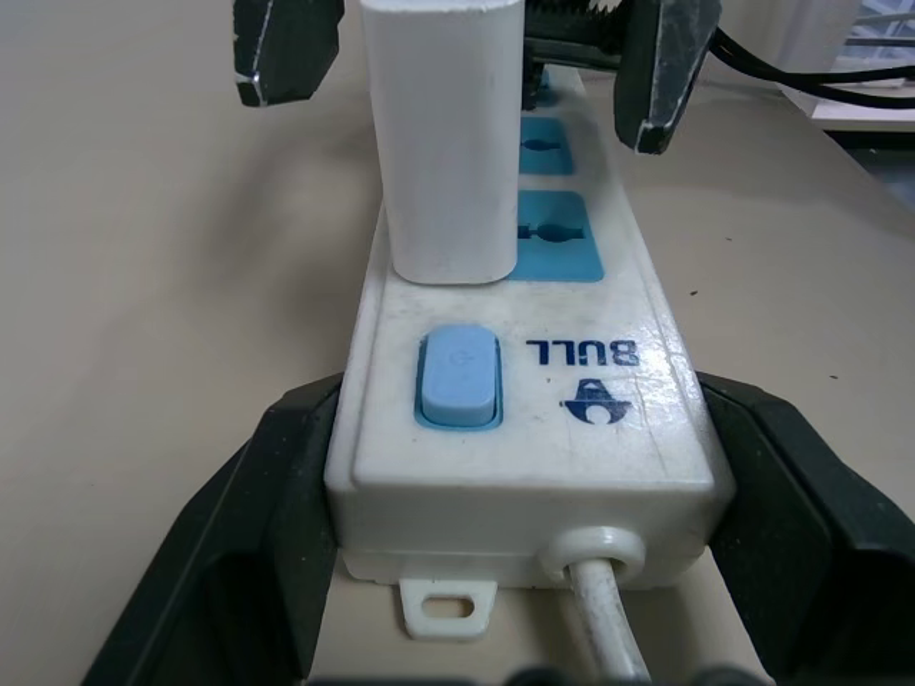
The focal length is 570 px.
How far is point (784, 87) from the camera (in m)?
0.256
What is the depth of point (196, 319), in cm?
13.7
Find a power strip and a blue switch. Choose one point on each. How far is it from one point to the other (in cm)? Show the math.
Power strip: pixel (521, 416), depth: about 8.4 cm
Blue switch: pixel (458, 378), depth: about 8.4 cm
Offset in the image plane: about 1.1 cm
Depth offset = 8.4 - 8.4 = 0.0 cm
Total distance = sqrt(offset in the image plane^2 + depth offset^2) = sqrt(1.1^2 + 0.0^2) = 1.1 cm
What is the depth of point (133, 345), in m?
0.131
